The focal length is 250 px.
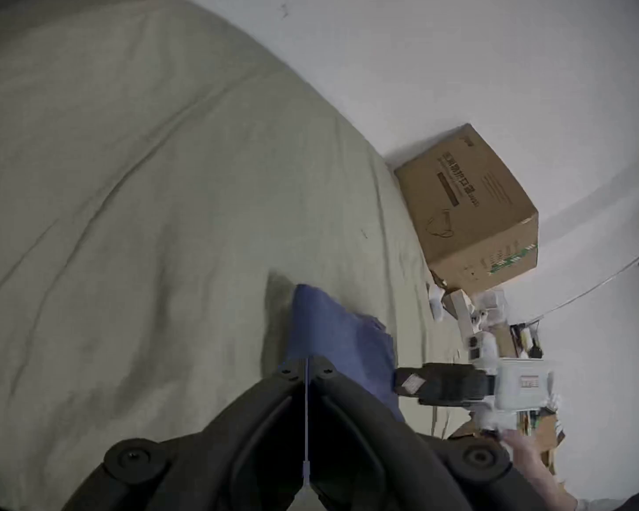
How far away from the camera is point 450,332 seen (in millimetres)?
819

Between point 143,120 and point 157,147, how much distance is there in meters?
0.048

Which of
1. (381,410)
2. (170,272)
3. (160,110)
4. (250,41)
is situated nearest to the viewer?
(381,410)

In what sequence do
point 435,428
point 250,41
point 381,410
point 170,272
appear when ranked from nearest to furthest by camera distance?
1. point 381,410
2. point 170,272
3. point 435,428
4. point 250,41

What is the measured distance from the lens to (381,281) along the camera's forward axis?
1.654ft

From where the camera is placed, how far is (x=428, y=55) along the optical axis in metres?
0.737

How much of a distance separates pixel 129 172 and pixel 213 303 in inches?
6.03

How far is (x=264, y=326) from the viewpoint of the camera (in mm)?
241

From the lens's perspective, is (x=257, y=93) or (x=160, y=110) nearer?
(x=160, y=110)

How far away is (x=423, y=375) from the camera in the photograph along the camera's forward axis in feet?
0.802

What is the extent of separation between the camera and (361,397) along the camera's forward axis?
7.5cm

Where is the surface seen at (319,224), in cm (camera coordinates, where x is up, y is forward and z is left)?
(5.2, 41.0, 0.0)

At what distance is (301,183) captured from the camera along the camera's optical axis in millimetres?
422

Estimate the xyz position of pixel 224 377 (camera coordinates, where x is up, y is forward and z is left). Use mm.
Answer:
(-104, 185, 79)

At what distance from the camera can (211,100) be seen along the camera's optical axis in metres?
0.331

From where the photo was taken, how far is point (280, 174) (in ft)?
1.263

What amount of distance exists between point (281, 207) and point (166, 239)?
0.592 feet

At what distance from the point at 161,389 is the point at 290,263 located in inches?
8.20

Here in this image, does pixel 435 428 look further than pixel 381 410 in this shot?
Yes

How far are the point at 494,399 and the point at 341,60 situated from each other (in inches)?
42.75

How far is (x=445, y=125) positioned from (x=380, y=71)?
1.422ft

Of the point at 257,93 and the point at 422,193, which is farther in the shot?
the point at 422,193

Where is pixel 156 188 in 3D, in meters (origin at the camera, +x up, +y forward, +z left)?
(0.066, 0.206, 0.159)
